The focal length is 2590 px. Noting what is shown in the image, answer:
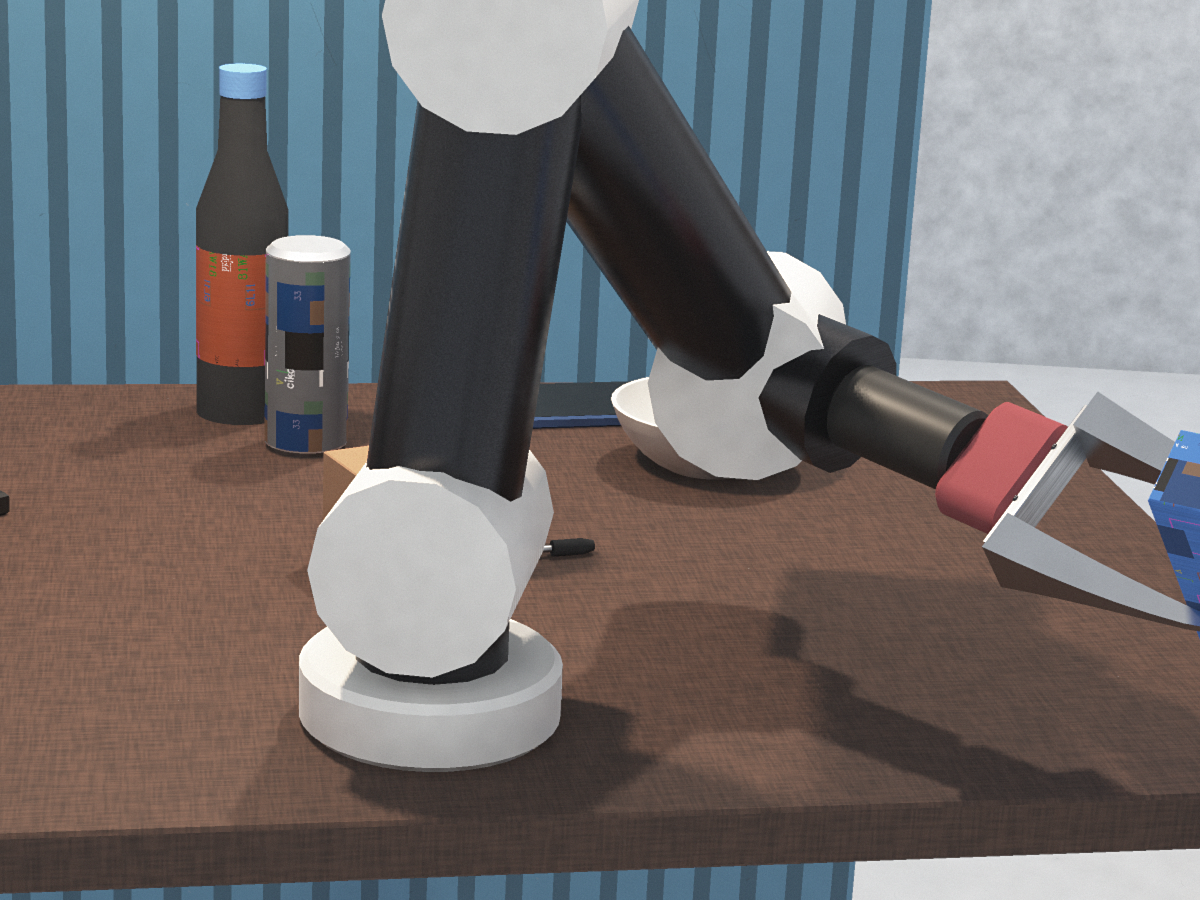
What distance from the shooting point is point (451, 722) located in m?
1.215

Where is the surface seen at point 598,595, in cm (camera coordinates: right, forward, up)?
(-0.1, 144.8, -8.1)

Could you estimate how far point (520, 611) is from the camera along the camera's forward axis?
142.0 cm

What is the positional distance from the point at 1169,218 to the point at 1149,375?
319 mm

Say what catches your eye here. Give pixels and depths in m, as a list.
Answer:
- plug (569, 547): 1.499 m

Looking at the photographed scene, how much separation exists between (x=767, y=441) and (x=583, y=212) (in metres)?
0.186

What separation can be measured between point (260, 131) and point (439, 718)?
0.574 meters

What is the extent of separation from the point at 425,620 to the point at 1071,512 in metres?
0.558

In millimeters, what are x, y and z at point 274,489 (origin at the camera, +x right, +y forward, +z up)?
(-200, 1587, -24)

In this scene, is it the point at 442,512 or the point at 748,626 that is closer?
the point at 442,512

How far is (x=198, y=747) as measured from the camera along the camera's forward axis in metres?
1.239

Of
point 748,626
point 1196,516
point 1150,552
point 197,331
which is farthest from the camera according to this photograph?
point 197,331

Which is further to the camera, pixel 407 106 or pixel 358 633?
pixel 407 106

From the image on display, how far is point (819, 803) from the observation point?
1214 millimetres

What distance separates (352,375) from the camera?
2.114m

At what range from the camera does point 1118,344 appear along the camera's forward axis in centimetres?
520.9

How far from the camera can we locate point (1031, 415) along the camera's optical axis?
1.289 m

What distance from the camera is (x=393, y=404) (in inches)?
47.40
